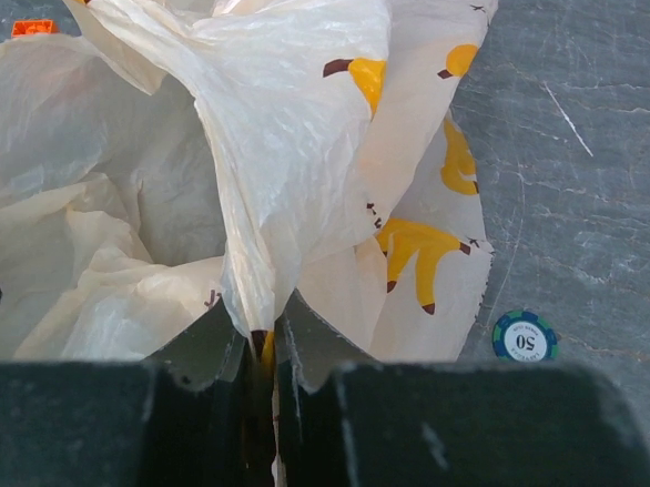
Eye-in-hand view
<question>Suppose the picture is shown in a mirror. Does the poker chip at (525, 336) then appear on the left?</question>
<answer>yes</answer>
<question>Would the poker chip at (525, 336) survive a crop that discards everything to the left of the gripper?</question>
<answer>yes</answer>
